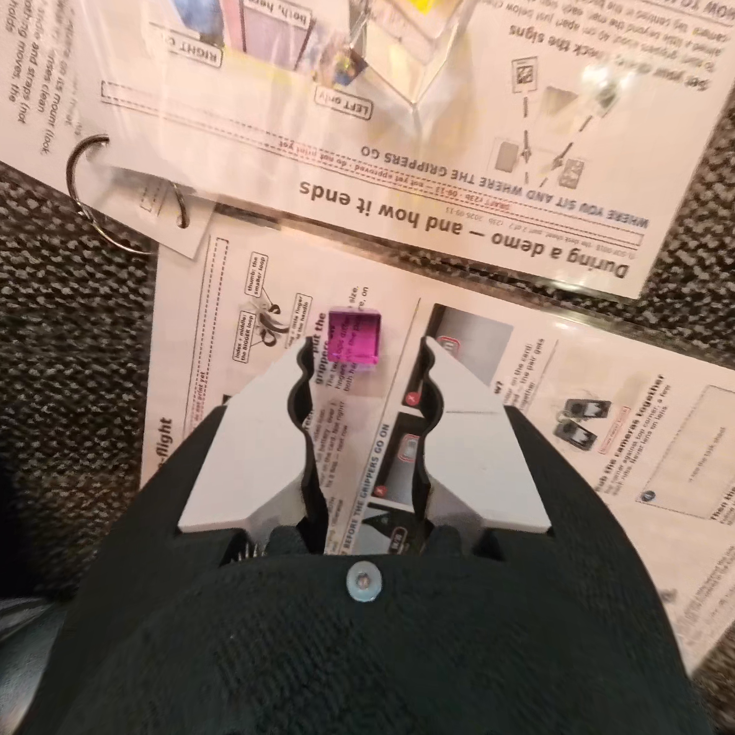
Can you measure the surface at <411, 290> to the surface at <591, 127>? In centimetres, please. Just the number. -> 11.1
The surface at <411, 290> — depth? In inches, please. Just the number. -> 6.5
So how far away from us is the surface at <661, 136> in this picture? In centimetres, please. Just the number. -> 14.7
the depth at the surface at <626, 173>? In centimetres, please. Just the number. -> 15.1
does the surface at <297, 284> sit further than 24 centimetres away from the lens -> No.
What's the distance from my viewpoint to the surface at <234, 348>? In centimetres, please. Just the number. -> 17.1
